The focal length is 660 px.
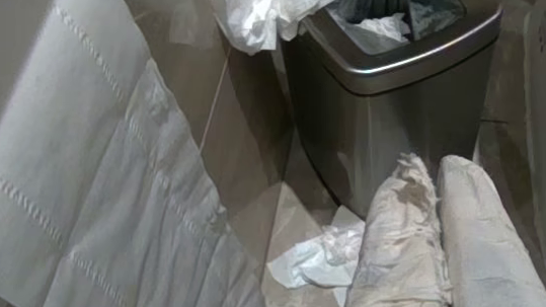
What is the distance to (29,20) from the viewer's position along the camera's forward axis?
0.604 ft

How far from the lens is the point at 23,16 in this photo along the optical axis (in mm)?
184

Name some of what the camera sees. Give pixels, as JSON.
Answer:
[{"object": "steel waste bin", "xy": [389, 51]}]

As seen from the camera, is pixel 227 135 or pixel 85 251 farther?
pixel 227 135

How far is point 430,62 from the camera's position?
1.952 feet

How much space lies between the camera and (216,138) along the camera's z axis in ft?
2.011

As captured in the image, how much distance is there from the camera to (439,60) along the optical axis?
59.7 cm

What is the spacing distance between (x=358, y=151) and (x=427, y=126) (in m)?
0.080

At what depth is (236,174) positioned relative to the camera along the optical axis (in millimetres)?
681

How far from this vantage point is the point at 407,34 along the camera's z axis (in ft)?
2.581

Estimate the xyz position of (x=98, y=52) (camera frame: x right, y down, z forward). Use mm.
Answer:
(-49, -29, 202)

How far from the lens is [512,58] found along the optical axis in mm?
936

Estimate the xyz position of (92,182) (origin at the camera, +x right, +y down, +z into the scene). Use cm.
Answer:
(-5.3, 0.9, 20.7)

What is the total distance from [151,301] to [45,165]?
0.283ft

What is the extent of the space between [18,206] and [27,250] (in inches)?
0.50

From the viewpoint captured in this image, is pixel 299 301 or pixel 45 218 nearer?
pixel 45 218

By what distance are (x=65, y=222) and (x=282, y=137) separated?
0.655 meters
